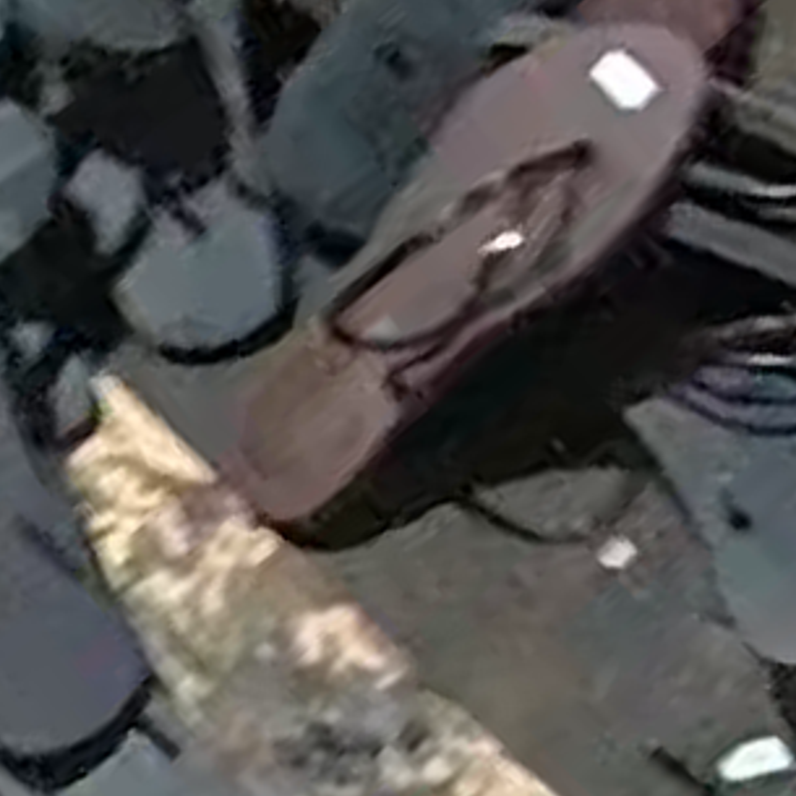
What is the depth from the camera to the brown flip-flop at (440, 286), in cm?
78.4
